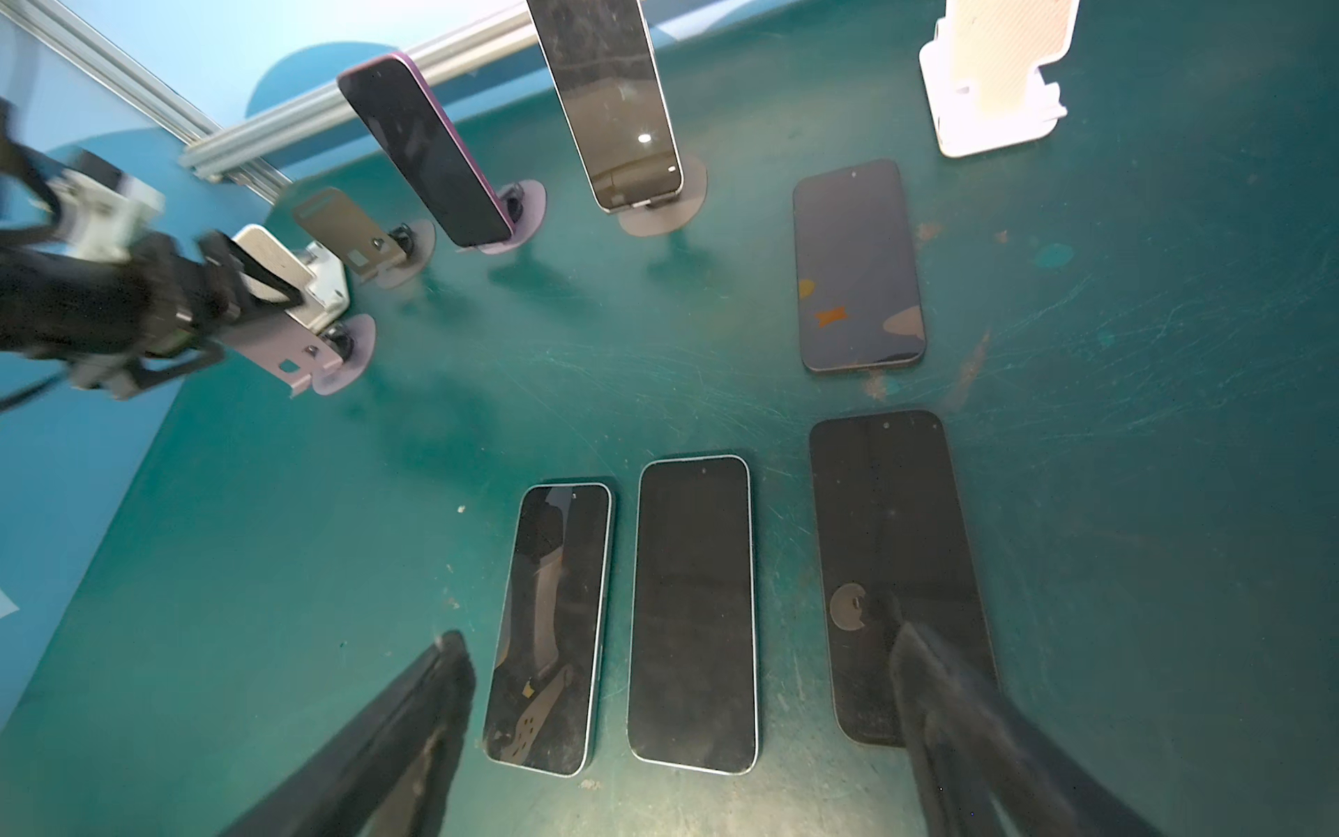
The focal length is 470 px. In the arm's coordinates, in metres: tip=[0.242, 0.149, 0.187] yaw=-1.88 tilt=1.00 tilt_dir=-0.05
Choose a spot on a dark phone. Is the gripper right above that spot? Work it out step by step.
Dark phone: pixel (898, 508)
Going straight down, the gripper lands at: (792, 648)
Error right in the picture ≈ 0.062 m
Error up in the picture ≈ 0.060 m
Picture right, in the arm's axes = (cos(yaw), sin(yaw)) = (cos(-1.88), sin(-1.88)) = (-0.304, -0.953)
Picture up, in the arm's axes = (-sin(yaw), cos(yaw)) = (0.953, -0.304)
Move = error right × picture right + error up × picture up = 0.062 × (-0.304, -0.953) + 0.060 × (0.953, -0.304) = (0.038, -0.077) m
New position = tip + move = (0.242, 0.149) + (0.038, -0.077) = (0.280, 0.072) m
Length of the move = √(0.038² + (-0.077)²) = 0.086 m
Lined up (within 0.02 m)? 0.086 ≥ 0.02, so no
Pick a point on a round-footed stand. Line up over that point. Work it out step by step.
Round-footed stand: pixel (528, 210)
Going straight down, the gripper lands at: (792, 648)
Error right in the picture ≈ -0.212 m
Error up in the picture ≈ 0.359 m
Picture right, in the arm's axes = (cos(yaw), sin(yaw)) = (cos(-1.88), sin(-1.88)) = (-0.304, -0.953)
Picture up, in the arm's axes = (-sin(yaw), cos(yaw)) = (0.953, -0.304)
Move = error right × picture right + error up × picture up = -0.212 × (-0.304, -0.953) + 0.359 × (0.953, -0.304) = (0.407, 0.093) m
New position = tip + move = (0.242, 0.149) + (0.407, 0.093) = (0.649, 0.242) m
Length of the move = √(0.407² + 0.093²) = 0.417 m
Already lined up (within 0.02 m)? 0.417 ≥ 0.02, so no
